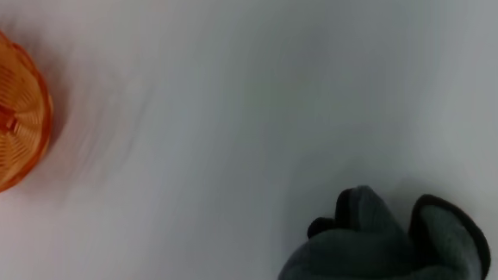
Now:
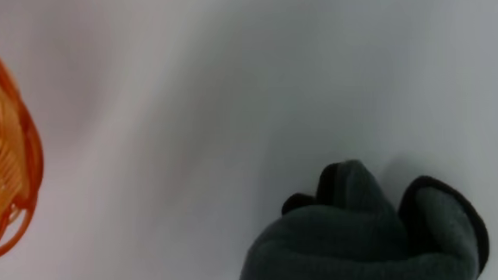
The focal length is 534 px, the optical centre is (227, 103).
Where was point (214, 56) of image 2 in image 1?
[235, 104]
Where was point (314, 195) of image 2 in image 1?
[333, 218]
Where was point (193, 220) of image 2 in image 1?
[229, 248]
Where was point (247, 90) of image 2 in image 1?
[266, 131]
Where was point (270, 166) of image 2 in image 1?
[292, 196]
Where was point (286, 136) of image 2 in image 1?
[303, 169]
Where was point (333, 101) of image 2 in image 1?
[341, 135]
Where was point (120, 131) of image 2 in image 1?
[160, 175]
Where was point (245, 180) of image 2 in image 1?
[271, 210]
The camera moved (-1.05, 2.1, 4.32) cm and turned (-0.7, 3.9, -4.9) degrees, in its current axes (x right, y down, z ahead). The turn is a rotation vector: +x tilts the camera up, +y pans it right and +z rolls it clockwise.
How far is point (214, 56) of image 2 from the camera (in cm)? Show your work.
In image 1: (235, 104)
Lens distortion: small
With the camera's turn undone = (235, 104) rotated by (0.7, -3.9, 4.9) degrees = (199, 97)
Parallax in y = 97 − 56 = 41 px
Pixels from centre = 97 − 103 = -6 px
Depth = (focal length × move down − pixels from centre × move ahead) ÷ parallax = (534 × 2.1 − (-6) × 4.32) ÷ 41 = (1121.4 − (-25.92)) ÷ 41 = 1147.32 ÷ 41 = 28.0 cm
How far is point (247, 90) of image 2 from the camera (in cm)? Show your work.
In image 1: (266, 131)
Lens distortion: small
With the camera's turn undone = (266, 131) rotated by (0.7, -3.9, 4.9) degrees = (227, 126)
Parallax in y = 126 − 90 = 36 px
Pixels from centre = 126 − 103 = 23 px
Depth = (focal length × move down − pixels from centre × move ahead) ÷ parallax = (534 × 2.1 − 23 × 4.32) ÷ 36 = (1121.4 − 99.36) ÷ 36 = 1022.04 ÷ 36 = 28.4 cm
